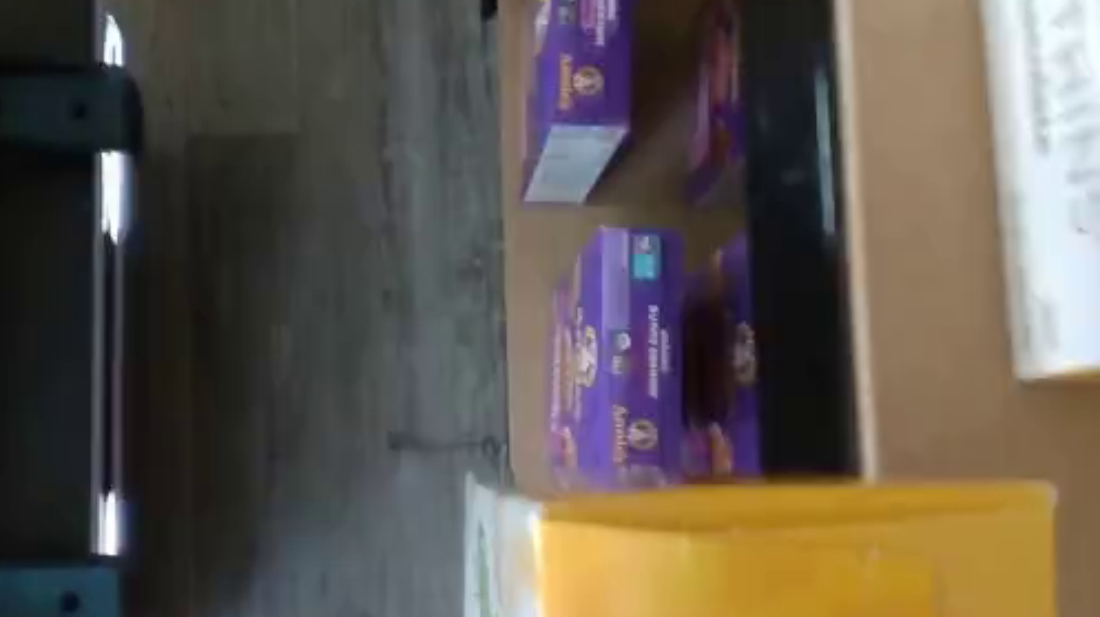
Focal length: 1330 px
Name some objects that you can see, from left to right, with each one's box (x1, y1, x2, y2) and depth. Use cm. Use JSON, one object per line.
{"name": "purple box", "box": [549, 228, 684, 489], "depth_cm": 71.8}
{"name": "purple box", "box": [684, 237, 761, 480], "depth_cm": 79.7}

